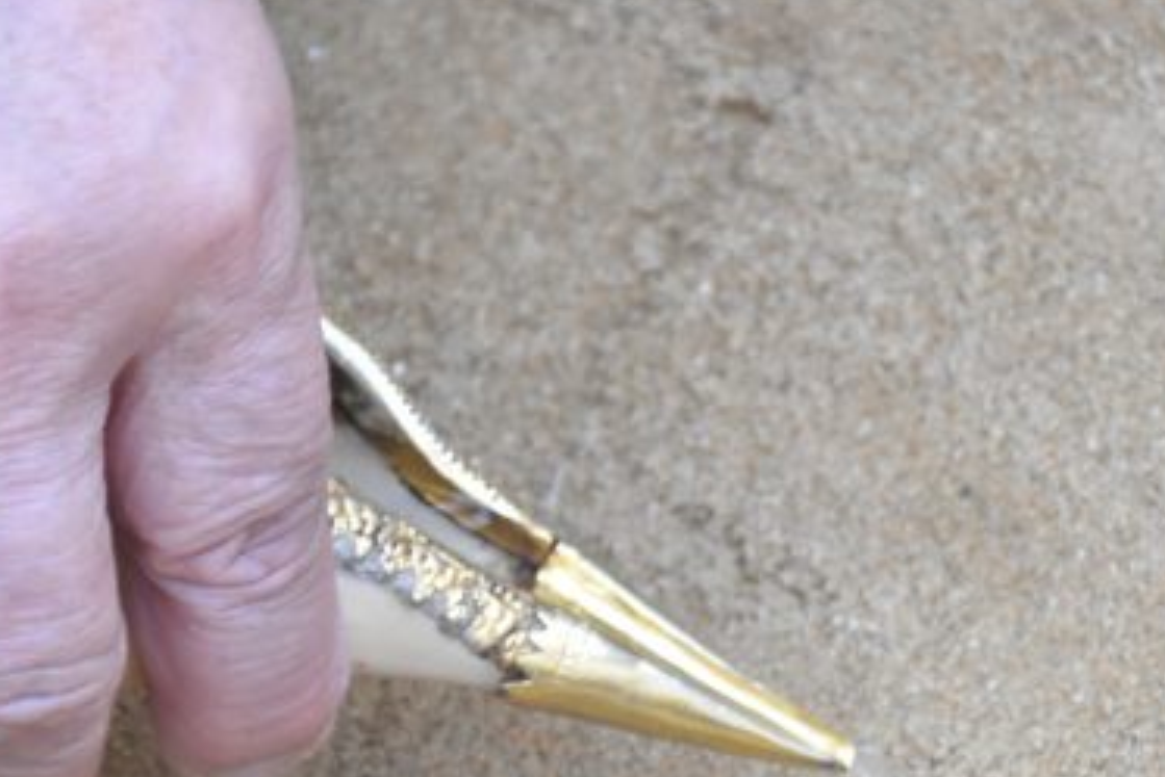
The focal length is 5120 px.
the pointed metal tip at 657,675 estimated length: 4 centimetres
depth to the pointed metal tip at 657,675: 54 centimetres
